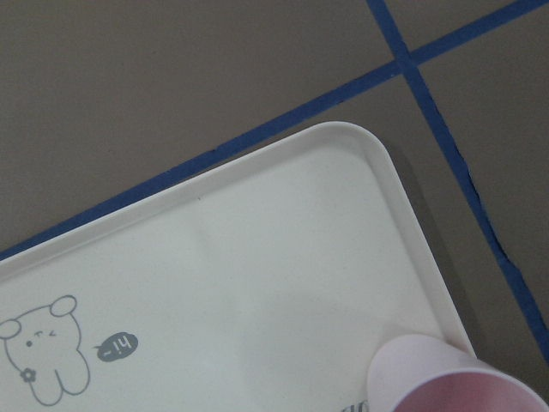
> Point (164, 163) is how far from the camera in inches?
About 10.2 in
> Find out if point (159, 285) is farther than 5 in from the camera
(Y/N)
Y
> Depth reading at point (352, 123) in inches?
About 9.9 in
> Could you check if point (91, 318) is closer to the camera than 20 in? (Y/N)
Y
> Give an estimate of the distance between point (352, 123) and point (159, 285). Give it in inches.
About 6.3 in
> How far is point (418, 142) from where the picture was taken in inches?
About 9.7 in
